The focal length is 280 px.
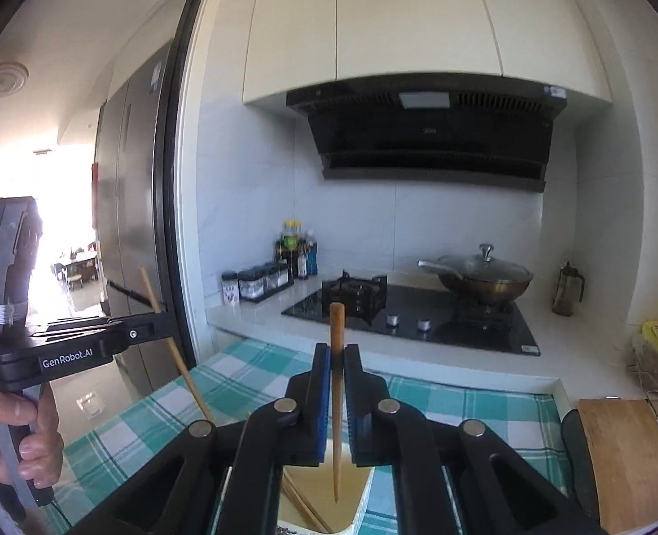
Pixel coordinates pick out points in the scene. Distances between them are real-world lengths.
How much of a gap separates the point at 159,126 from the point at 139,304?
2.460 feet

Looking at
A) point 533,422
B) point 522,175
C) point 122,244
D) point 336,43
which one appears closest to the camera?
point 533,422

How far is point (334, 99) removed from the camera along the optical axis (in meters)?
0.77

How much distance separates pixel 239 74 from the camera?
0.81 metres

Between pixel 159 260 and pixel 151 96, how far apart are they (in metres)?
0.64

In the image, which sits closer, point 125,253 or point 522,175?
point 522,175

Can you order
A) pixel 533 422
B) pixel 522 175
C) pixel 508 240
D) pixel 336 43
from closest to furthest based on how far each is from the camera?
pixel 533 422 → pixel 336 43 → pixel 522 175 → pixel 508 240

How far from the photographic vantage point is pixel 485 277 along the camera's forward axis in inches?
25.00

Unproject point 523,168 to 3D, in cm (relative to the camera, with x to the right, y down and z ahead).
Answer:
(67.8, -35.5, 74.7)

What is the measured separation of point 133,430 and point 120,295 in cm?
103.5

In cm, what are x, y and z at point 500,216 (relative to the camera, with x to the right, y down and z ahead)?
(66.6, -20.6, 91.6)

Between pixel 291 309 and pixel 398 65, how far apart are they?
813 millimetres

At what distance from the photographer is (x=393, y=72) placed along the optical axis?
630 millimetres

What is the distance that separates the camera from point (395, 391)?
54.2cm

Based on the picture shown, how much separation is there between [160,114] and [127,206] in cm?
44.3

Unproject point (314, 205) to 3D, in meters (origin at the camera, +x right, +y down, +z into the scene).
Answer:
(-0.068, -0.285, 1.249)

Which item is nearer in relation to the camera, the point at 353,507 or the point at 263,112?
the point at 353,507

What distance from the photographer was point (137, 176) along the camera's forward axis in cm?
83.5

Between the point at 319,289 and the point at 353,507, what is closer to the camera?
the point at 353,507

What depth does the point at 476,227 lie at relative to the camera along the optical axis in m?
0.97

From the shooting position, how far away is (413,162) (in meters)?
0.93

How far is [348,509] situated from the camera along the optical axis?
0.20 meters

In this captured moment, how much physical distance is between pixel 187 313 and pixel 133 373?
105.2 centimetres
